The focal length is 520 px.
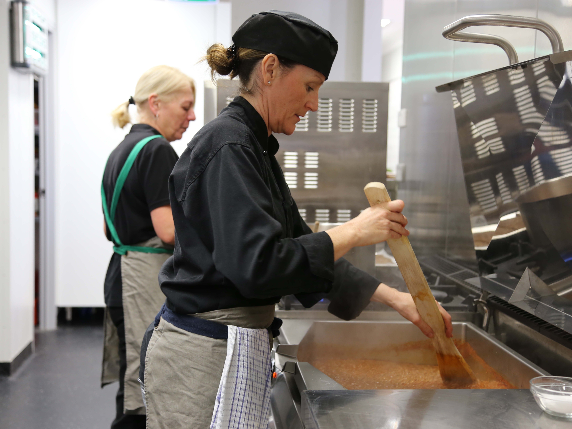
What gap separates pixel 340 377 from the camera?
4.78 feet

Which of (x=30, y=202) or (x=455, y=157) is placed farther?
(x=30, y=202)

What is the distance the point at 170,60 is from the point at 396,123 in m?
5.38

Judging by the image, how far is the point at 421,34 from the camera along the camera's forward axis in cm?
274

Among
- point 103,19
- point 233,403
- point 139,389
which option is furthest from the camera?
point 103,19

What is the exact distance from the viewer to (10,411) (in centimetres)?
291

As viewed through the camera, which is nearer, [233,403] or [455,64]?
[233,403]

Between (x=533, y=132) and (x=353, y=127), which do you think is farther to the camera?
(x=353, y=127)

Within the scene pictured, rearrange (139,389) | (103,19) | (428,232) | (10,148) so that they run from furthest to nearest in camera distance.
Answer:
1. (103,19)
2. (10,148)
3. (428,232)
4. (139,389)

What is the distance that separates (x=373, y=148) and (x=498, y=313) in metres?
0.79

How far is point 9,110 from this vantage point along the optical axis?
323 cm

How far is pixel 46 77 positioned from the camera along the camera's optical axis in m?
4.21

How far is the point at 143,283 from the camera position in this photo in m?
2.07

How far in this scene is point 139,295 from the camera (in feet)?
6.79

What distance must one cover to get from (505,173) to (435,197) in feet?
3.99

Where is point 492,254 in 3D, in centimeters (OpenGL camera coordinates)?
(60, -11, -150)

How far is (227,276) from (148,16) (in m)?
3.98

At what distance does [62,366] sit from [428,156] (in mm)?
2833

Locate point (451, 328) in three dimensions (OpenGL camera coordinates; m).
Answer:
(0.46, -0.32, -1.45)

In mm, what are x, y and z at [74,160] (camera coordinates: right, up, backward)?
(-1801, 461, -4392)

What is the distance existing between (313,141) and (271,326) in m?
0.99

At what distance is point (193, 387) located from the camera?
1.12m

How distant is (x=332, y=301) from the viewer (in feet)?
4.63
